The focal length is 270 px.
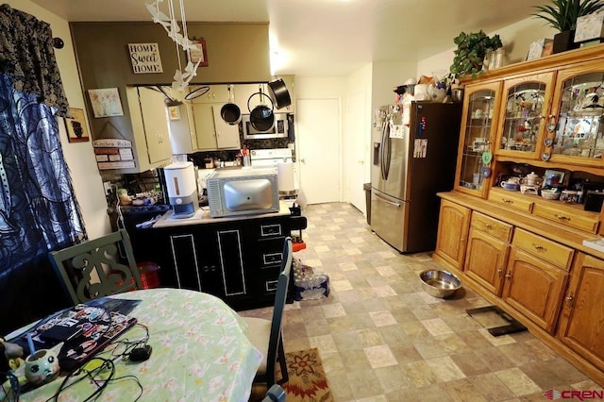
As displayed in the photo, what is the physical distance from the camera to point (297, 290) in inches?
97.0

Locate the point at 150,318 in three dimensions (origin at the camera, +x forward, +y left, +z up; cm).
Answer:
(118, 66, -52)

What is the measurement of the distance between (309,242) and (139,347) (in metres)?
2.79

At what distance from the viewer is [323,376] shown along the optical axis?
1.71 m

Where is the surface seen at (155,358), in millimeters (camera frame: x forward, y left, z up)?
(965, 524, -561)

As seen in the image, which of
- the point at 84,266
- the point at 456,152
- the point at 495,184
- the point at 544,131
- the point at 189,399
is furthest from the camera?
the point at 456,152

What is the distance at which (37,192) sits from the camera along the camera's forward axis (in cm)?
151

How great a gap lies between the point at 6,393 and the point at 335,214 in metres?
4.26

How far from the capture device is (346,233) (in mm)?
3965

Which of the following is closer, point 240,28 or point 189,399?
point 189,399

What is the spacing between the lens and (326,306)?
2395 millimetres

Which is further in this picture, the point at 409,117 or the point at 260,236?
the point at 409,117

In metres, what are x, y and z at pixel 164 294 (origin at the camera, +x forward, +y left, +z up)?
(1.35, 0.69, -0.47)

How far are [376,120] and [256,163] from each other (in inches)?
81.8

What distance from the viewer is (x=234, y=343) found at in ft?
3.33

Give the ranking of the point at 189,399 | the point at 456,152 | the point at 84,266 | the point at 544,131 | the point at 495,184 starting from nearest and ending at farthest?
the point at 189,399
the point at 84,266
the point at 544,131
the point at 495,184
the point at 456,152

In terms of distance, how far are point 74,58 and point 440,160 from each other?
350cm

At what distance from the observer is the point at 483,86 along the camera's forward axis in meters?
2.43

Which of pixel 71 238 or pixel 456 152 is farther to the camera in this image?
pixel 456 152

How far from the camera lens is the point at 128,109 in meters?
2.28

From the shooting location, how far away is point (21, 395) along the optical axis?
0.84 m

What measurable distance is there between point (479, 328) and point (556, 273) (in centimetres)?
65

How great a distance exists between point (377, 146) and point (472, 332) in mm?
2295
